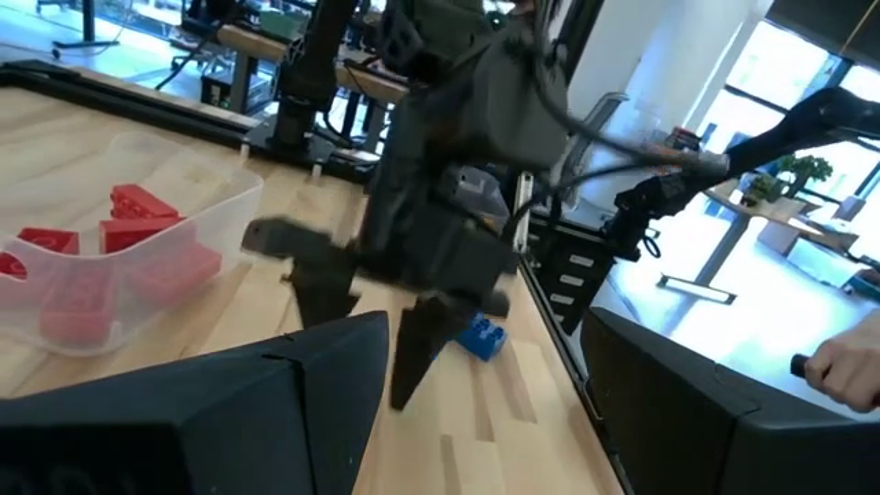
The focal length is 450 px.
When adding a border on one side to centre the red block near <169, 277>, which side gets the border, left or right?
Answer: Left
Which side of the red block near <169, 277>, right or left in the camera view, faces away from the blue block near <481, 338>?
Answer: Left
